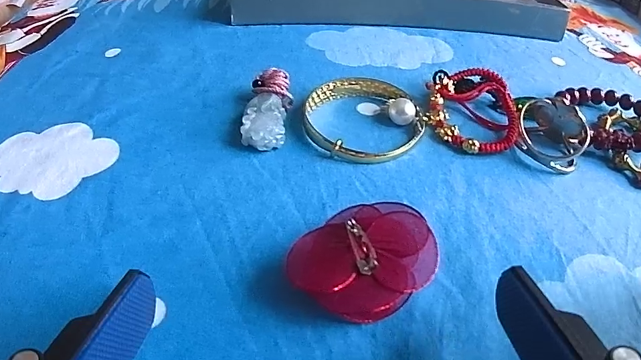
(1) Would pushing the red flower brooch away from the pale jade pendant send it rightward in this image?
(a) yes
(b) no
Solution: (a) yes
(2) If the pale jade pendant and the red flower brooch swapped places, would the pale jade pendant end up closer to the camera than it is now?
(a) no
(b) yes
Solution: (b) yes
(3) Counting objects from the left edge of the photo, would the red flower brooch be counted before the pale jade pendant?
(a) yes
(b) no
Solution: (b) no
